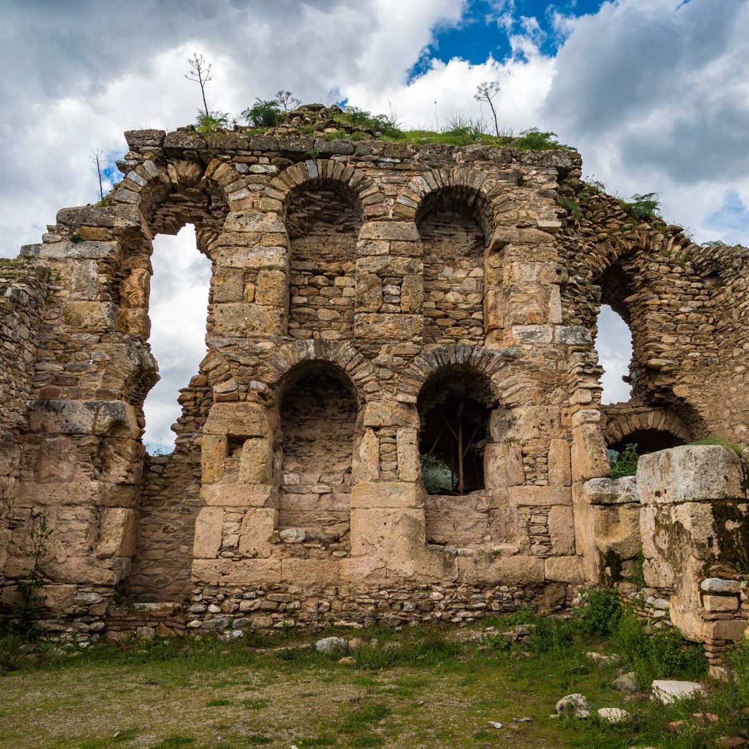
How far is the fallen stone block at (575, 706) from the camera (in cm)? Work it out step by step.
Edges: (555, 706), (589, 706)
Physical size ≈ 27.8 cm
Apparent size = 589 − 555 = 34 px
Focal length ≈ 620 px
Depth = focal length × physical size ÷ apparent size = 620 × 27.8 ÷ 34 = 506.9 cm
